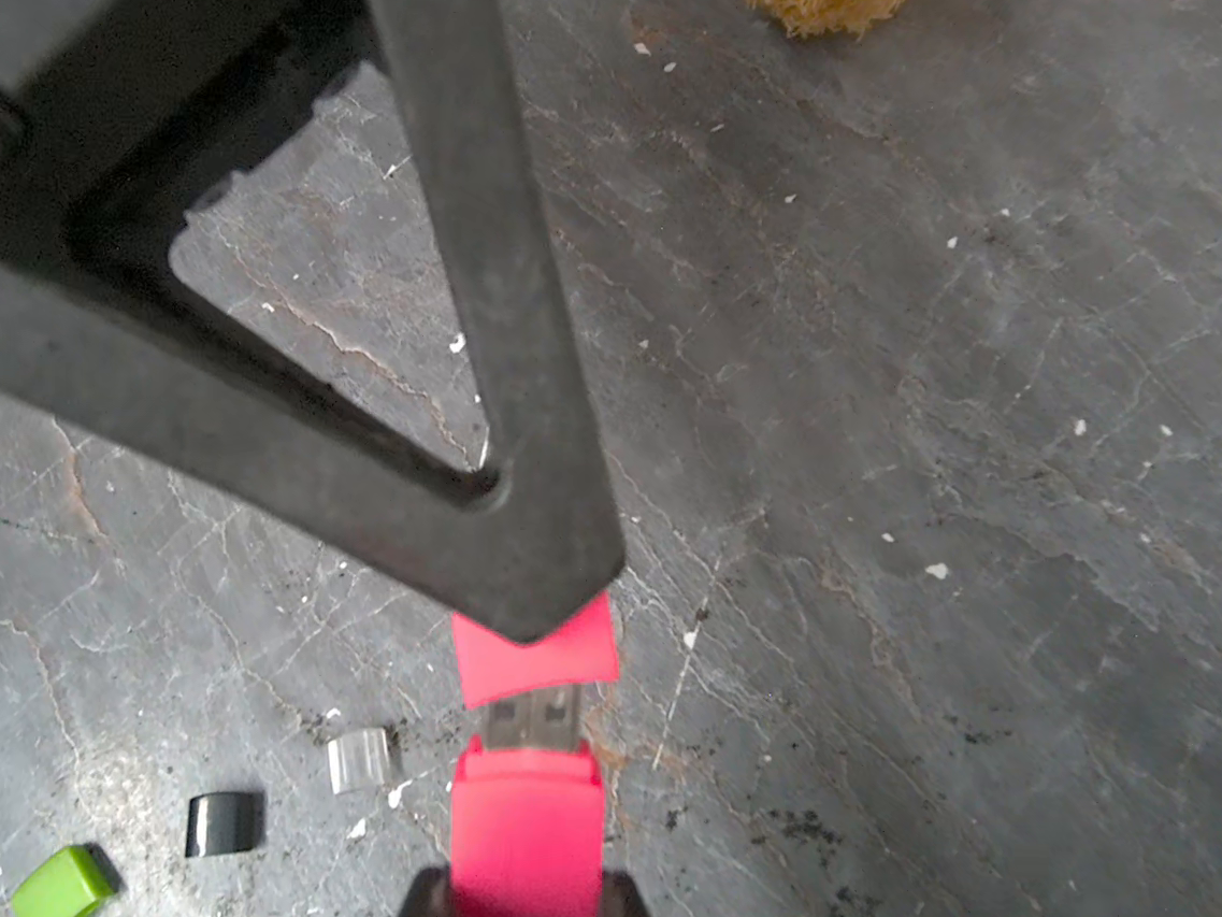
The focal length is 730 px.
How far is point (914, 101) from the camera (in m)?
0.278
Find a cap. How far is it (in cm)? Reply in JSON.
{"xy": [534, 655], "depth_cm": 8.0}
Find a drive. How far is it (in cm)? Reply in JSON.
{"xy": [523, 841], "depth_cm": 8.6}
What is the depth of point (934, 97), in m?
0.278
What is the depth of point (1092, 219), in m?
0.259
